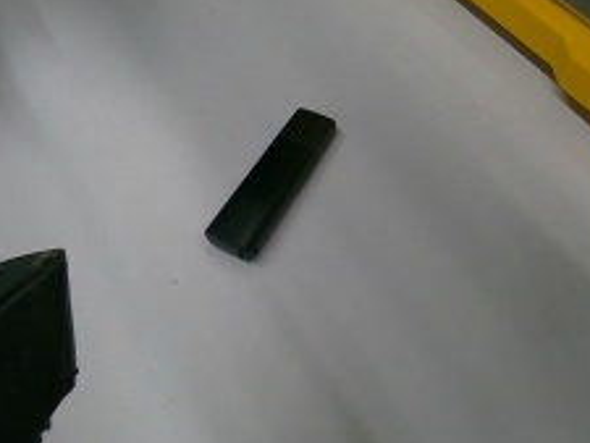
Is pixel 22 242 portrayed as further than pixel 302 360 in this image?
Yes

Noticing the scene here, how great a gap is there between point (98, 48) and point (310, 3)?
97mm

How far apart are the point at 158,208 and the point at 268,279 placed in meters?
0.051

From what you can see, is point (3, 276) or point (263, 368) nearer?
point (3, 276)

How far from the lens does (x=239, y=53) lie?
9.53 inches

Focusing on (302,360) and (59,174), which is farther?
(59,174)

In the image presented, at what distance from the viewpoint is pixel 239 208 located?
0.190m

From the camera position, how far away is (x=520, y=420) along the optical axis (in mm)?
155

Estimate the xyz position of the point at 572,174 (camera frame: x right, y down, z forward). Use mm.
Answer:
(95, -16, 194)

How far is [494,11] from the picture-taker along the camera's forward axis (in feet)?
0.728

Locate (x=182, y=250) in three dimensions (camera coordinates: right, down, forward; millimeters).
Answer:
(-38, 10, 195)

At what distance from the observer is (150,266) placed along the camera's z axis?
19.3cm

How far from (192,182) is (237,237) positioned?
0.037m

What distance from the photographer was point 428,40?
0.235 metres

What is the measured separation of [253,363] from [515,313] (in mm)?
80

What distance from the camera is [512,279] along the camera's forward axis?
0.177m

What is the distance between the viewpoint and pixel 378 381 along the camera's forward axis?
165 mm

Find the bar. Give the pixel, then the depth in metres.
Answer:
(271, 182), 0.195 metres
